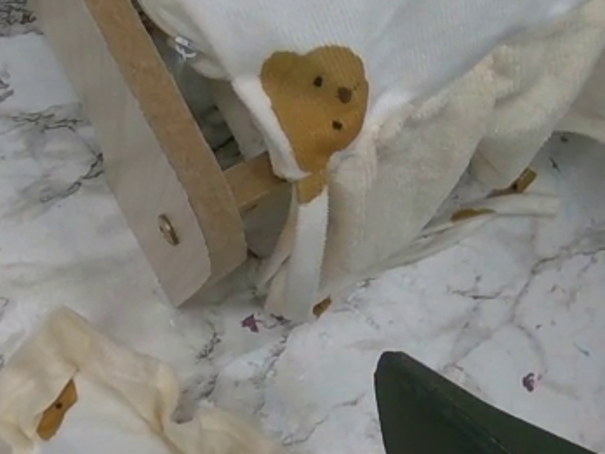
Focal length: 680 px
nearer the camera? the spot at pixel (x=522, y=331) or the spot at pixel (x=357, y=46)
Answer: The spot at pixel (x=357, y=46).
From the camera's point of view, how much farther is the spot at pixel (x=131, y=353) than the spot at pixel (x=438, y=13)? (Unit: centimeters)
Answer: 4.4 cm.
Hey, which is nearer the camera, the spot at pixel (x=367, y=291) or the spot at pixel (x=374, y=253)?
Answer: The spot at pixel (x=374, y=253).
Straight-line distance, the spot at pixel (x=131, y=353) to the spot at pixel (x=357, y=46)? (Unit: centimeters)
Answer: 14.6 cm.
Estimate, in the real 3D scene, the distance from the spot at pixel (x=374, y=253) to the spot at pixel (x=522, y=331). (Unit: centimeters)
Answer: 14.7 cm.
